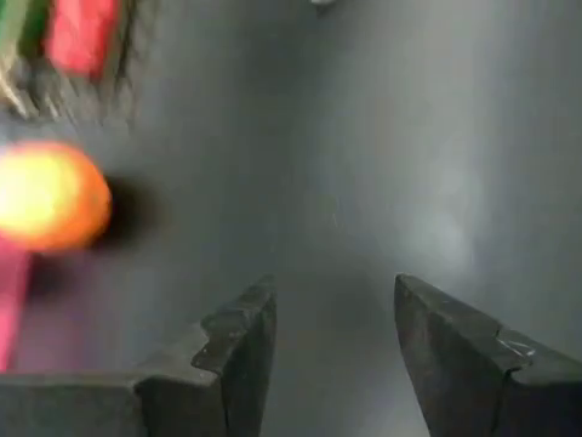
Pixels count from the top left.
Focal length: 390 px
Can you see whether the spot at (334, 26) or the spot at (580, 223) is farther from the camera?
the spot at (334, 26)
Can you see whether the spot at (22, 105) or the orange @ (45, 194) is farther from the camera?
the spot at (22, 105)
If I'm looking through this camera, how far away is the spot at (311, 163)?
27.7 centimetres
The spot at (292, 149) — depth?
28.2 centimetres
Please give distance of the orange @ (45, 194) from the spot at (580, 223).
33.1 centimetres
